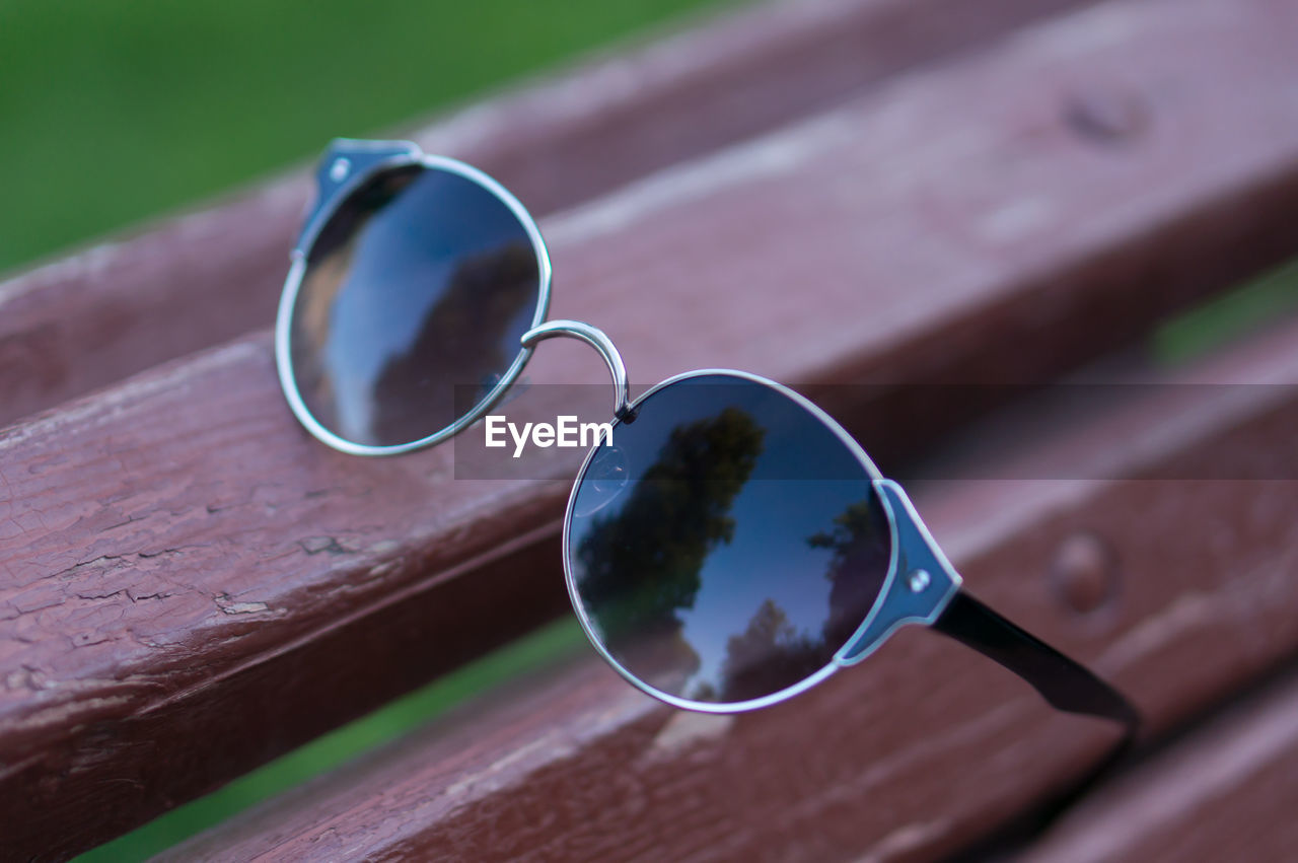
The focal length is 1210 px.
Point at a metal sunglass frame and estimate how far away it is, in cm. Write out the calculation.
Pixel: (912, 542)
Edges: (308, 223), (1126, 742)
Apparent size = √((1126 - 308)² + (742 - 223)²) = 969 px
True size ≈ 14.5 cm
Depth = focal length × true size / apparent size = 1210 × 14.5 / 969 = 18.1 cm
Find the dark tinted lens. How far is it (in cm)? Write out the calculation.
Pixel: (727, 542)
Edges: (682, 697), (771, 388)
Apparent size = √((771 - 682)² + (697 - 388)²) = 322 px
True size ≈ 5.0 cm
Depth = focal length × true size / apparent size = 1210 × 5.0 / 322 = 18.8 cm
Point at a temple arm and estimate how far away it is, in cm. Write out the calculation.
Pixel: (1033, 661)
Edges: (945, 608), (1137, 725)
Apparent size = √((1137 - 945)² + (725 - 608)²) = 225 px
True size ≈ 3.3 cm
Depth = focal length × true size / apparent size = 1210 × 3.3 / 225 = 17.7 cm
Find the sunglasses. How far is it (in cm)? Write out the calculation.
Pixel: (658, 497)
Edges: (301, 237), (1132, 731)
Apparent size = √((1132 - 301)² + (731 - 237)²) = 967 px
True size ≈ 15.3 cm
Depth = focal length × true size / apparent size = 1210 × 15.3 / 967 = 19.1 cm
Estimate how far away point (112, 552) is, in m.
0.182
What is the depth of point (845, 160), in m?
0.247
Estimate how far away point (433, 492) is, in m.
0.202
